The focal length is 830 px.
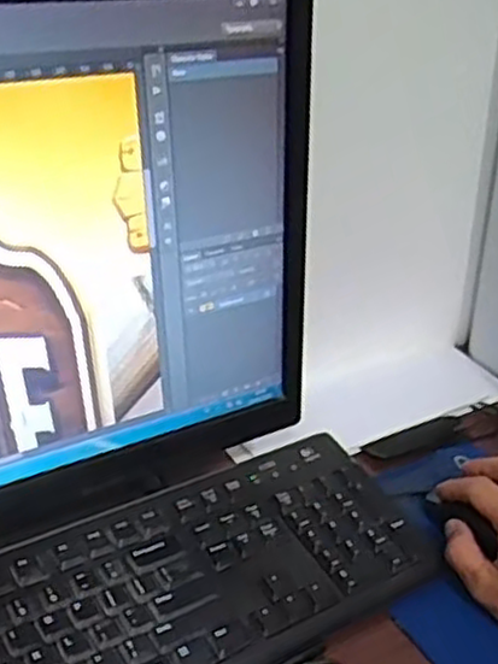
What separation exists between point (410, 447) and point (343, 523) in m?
0.135

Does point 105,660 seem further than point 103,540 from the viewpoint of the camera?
No

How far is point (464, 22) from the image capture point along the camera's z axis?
0.713 metres

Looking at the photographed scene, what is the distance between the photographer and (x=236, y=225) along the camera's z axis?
0.489 m

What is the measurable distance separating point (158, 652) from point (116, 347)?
17.5cm

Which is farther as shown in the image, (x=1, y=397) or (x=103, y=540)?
(x=103, y=540)

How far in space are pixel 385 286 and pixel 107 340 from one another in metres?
0.435

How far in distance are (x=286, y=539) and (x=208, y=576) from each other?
6.2 cm

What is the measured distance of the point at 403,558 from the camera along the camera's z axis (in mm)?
536

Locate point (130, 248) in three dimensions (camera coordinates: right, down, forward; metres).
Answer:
(-0.060, -0.040, 0.459)

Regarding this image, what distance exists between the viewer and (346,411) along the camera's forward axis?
90.6cm

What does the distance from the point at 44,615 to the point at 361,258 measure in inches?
19.93

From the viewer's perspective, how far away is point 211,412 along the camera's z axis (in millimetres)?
528

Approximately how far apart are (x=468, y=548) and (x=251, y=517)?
148 mm

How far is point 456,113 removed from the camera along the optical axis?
0.727 m

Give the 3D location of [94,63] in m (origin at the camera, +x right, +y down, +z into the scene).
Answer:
(-0.068, -0.117, 0.418)

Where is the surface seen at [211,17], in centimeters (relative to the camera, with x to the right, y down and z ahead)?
(-1.5, -14.5, 43.8)

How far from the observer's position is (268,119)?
473 mm

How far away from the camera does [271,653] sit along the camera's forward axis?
471 mm

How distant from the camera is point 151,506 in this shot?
55.4cm
